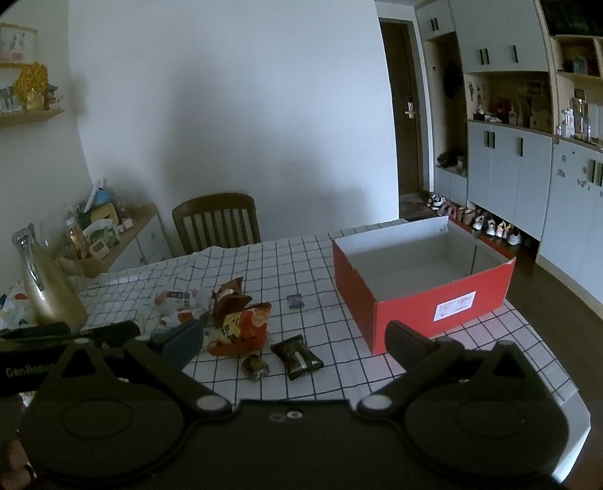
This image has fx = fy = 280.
Check which of the small brown sweet at 255,366 and the wooden chair is farther from the camera. Format: JSON
Answer: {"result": "wooden chair"}
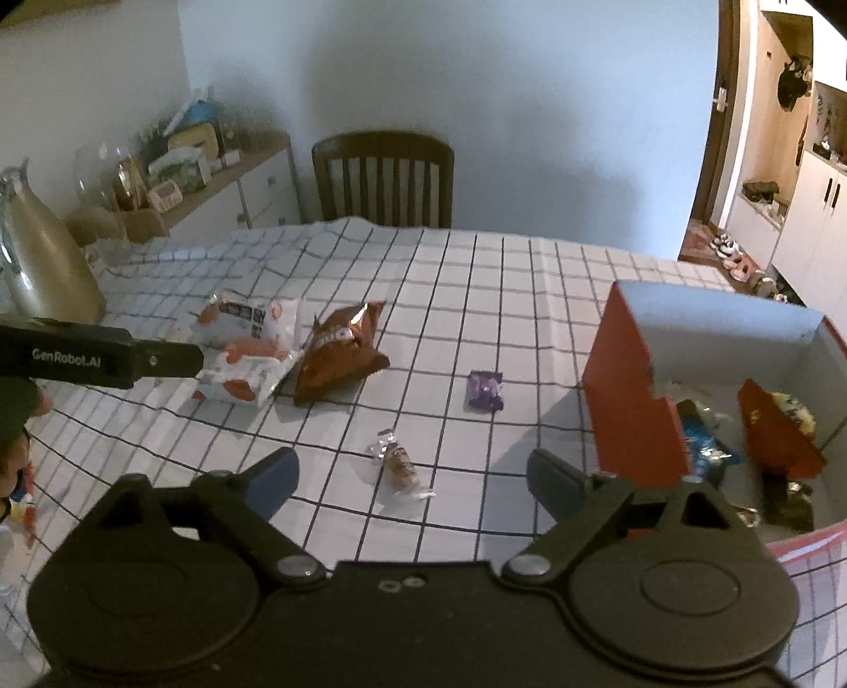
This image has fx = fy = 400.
Check which of the bench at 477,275 and the red box is farther from the camera. Format: JSON
Answer: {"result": "bench"}
